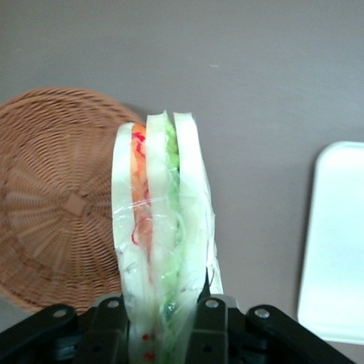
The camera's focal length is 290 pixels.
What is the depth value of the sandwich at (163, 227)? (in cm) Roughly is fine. 13 cm from the camera.
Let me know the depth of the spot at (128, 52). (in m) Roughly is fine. Maybe 0.38 m.
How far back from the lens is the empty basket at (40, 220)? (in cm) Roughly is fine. Its depth is about 41 cm.
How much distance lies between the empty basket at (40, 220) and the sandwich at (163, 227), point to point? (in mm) About 337 mm, straight-line.
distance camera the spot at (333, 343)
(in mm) Around 393 mm.
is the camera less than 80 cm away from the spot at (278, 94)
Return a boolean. true
